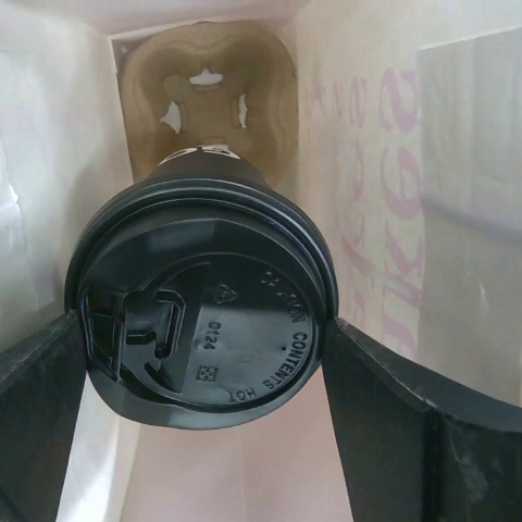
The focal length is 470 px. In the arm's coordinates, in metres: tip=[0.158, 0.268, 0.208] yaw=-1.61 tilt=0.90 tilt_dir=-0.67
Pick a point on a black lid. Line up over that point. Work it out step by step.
Black lid: at (201, 296)
Going straight down, the gripper lands at: (204, 323)
Error right in the picture ~ -0.008 m
Error up in the picture ~ 0.012 m
Picture right, in the arm's axes = (cos(yaw), sin(yaw)) = (cos(-1.61), sin(-1.61)) = (-0.039, -0.999)
Picture up, in the arm's axes = (-sin(yaw), cos(yaw)) = (0.999, -0.039)
Move = error right * picture right + error up * picture up = -0.008 * (-0.039, -0.999) + 0.012 * (0.999, -0.039) = (0.012, 0.008) m
Goal = tip + move = (0.158, 0.268) + (0.012, 0.008) = (0.170, 0.276) m
Length of the move = sqrt(0.012**2 + 0.008**2) = 0.014 m
Lined up to begin with (within 0.02 m)? 0.014 < 0.02, so yes
